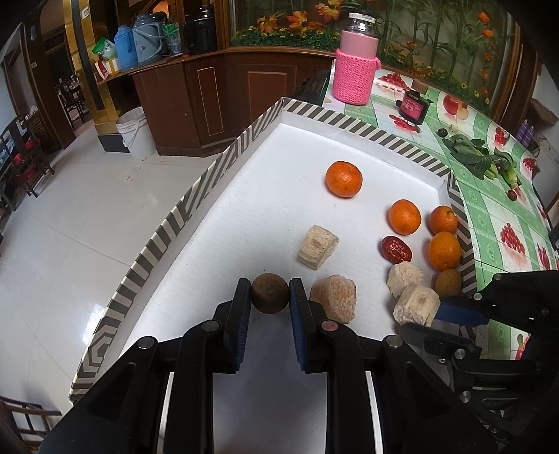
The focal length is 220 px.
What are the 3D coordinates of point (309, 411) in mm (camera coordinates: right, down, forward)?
(24, 109, 93)

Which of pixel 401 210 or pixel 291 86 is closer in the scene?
pixel 401 210

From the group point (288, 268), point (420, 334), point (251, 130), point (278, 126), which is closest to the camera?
point (420, 334)

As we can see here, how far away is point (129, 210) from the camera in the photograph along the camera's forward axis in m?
1.162

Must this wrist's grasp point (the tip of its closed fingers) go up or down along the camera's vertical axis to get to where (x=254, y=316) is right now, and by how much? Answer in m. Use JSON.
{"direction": "down", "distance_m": 0.019}

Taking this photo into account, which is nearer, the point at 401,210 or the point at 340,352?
the point at 340,352

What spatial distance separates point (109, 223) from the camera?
1.110 meters

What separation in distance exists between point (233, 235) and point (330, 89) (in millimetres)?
401

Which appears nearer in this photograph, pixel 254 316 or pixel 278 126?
pixel 254 316

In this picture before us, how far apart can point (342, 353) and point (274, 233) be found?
106 millimetres

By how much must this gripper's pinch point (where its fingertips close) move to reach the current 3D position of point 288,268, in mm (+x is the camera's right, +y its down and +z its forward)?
(13, -8, 14)

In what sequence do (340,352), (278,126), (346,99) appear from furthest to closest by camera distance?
(346,99), (278,126), (340,352)

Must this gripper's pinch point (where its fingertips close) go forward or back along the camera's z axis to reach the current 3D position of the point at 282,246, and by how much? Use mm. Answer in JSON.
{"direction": "forward", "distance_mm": 22}

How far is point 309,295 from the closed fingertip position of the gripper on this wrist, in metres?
0.028

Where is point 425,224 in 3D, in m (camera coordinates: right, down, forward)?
(0.155, -0.005, 0.173)

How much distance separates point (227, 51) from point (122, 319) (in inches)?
51.69

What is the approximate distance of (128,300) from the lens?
9.8 cm

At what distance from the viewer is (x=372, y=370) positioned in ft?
0.208

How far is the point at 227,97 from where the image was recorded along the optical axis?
1.165 meters

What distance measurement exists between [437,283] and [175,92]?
4.637 ft

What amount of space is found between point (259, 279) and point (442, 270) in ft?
0.503

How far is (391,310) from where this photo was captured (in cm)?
12.9

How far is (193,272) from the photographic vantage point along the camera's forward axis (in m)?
0.136

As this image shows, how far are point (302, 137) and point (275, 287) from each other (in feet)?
0.598

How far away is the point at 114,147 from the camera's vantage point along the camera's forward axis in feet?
5.017

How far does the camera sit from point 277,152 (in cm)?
20.8

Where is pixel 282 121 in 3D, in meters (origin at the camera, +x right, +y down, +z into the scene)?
(0.016, -0.130, 0.236)
